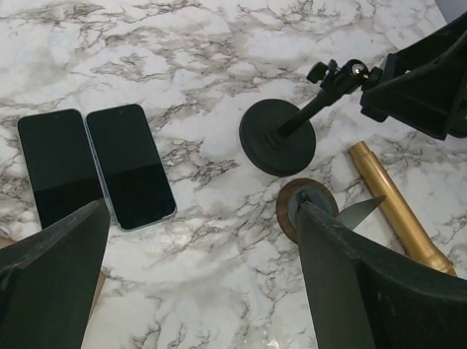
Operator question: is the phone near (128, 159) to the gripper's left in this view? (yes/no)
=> Yes.
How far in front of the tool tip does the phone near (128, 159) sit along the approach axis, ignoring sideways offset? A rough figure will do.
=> About 21 cm.
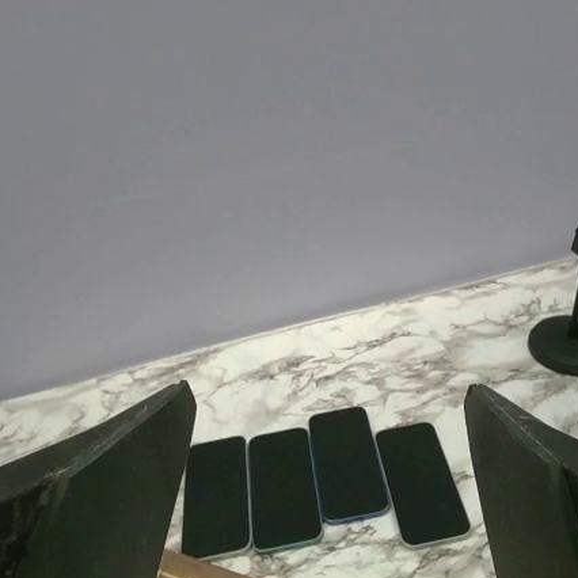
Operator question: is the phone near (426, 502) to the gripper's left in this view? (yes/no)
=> No.
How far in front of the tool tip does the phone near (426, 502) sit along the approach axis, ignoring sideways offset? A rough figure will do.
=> About 13 cm.
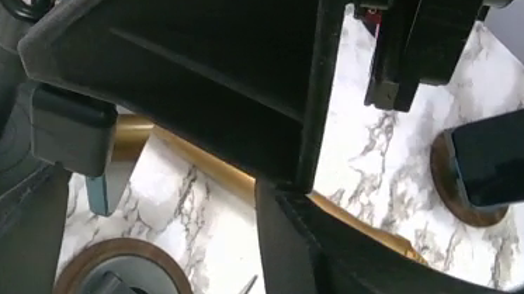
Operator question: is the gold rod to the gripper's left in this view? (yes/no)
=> Yes.
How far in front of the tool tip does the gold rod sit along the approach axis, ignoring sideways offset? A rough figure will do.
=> About 3 cm.
